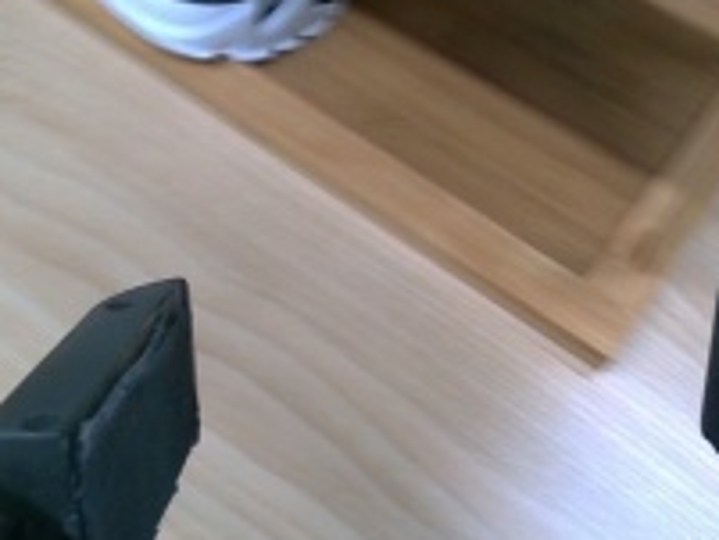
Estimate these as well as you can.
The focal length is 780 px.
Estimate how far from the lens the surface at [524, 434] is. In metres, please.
Somewhere near 0.234m.
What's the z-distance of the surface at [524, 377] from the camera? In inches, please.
About 9.6in from the camera.
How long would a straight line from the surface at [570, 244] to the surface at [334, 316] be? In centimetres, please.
The distance is about 8.6cm.
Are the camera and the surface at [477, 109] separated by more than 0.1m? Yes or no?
Yes
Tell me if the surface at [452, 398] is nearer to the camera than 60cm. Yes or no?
Yes
